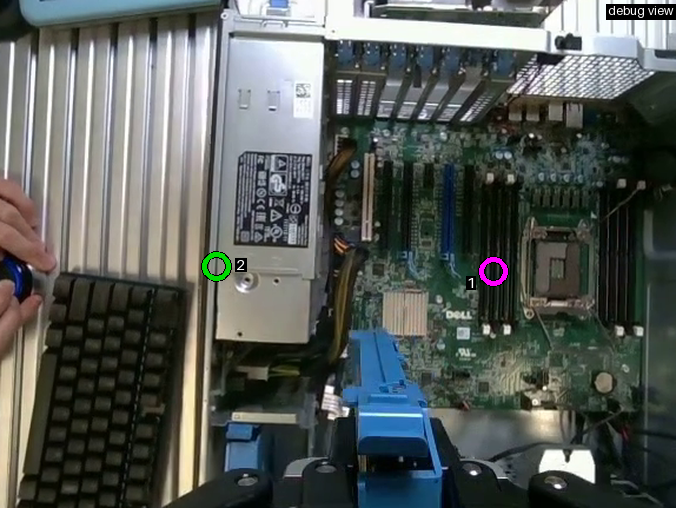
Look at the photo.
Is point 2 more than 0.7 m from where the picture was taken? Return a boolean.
false
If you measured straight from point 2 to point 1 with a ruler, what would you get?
0.283 m
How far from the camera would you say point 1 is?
0.466 m
